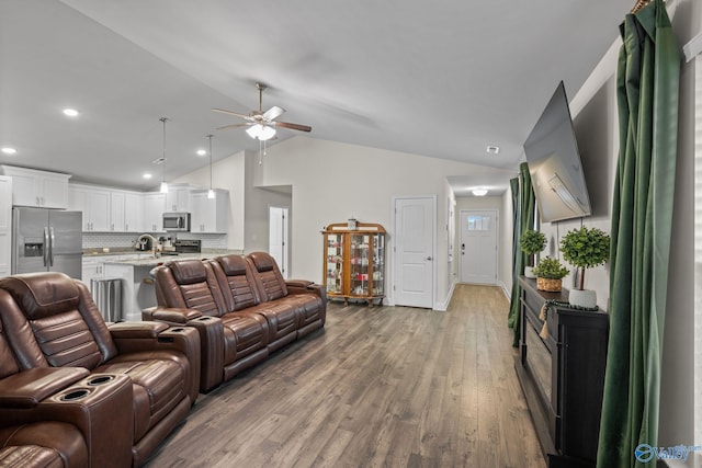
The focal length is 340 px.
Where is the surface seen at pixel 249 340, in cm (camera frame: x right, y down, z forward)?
(-96, 101, 318)

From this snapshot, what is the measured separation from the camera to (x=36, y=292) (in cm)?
203

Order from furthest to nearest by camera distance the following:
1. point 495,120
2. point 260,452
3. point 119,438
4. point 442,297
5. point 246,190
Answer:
point 246,190, point 442,297, point 495,120, point 260,452, point 119,438

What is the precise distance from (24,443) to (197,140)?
18.5ft

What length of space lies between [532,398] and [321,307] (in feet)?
8.75

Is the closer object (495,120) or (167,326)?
(167,326)

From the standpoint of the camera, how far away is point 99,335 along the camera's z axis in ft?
7.54

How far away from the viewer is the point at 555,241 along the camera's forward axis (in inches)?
126

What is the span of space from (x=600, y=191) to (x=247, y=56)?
10.0 feet

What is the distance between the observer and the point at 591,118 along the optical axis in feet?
7.75

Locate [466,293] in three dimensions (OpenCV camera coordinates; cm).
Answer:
(257, 132, 748)

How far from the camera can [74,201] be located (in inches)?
248

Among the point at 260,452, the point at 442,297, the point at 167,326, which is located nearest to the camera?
the point at 260,452

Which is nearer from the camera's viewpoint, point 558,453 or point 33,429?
point 33,429

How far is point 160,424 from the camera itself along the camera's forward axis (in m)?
2.03

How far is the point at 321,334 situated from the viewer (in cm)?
440

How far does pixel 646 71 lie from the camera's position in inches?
54.8

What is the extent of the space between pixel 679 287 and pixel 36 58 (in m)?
5.56

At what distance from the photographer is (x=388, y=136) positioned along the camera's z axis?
4969mm

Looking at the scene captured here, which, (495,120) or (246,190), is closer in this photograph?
(495,120)

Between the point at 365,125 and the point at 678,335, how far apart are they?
3.87 metres

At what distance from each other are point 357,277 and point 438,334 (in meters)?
2.09

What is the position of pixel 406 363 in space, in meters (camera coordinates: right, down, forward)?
(0.57, 1.34, 3.48)
